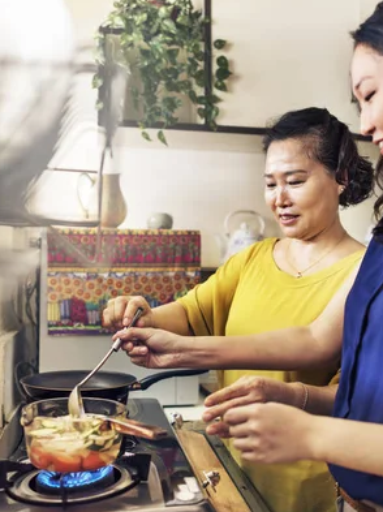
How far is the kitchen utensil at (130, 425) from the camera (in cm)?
78.3
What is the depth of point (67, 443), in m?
0.73
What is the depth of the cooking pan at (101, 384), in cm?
112.3
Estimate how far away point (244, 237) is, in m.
2.01
